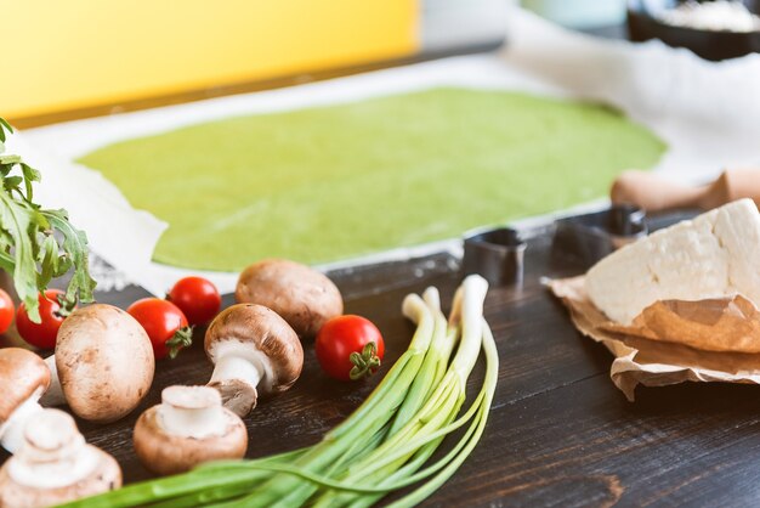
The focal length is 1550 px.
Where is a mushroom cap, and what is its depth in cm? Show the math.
Position in the image: (103, 362)
Opposite edges: (97, 304), (109, 421)
Apparent size = sqrt((109 - 97)**2 + (421 - 304)**2) = 118 px
Real size ~ 4.7 cm
Distance = focal length * real size / apparent size = 1550 * 4.7 / 118 = 61.7 cm
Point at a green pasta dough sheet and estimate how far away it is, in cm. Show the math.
Position in the image: (370, 171)
Opposite edges: (84, 162), (662, 142)
Apparent size = sqrt((662 - 84)**2 + (162 - 142)**2) = 578 px
Real size ~ 38.0 cm
Distance = focal length * real size / apparent size = 1550 * 38.0 / 578 = 101.9 cm
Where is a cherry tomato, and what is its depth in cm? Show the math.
Position in the image: (350, 348)
Opposite edges: (315, 346), (384, 349)
Apparent size = sqrt((384 - 315)**2 + (349 - 346)**2) = 69 px
Real size ~ 3.0 cm
Distance = focal length * real size / apparent size = 1550 * 3.0 / 69 = 67.4 cm
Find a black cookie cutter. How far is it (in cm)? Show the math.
Position in the image: (597, 233)
Opposite edges: (553, 247), (645, 219)
Apparent size = sqrt((645 - 553)**2 + (247 - 219)**2) = 96 px
Real size ~ 5.1 cm
Distance = focal length * real size / apparent size = 1550 * 5.1 / 96 = 82.3 cm
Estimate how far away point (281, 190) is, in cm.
97.7
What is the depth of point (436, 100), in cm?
121.8
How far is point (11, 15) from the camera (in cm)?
139.5
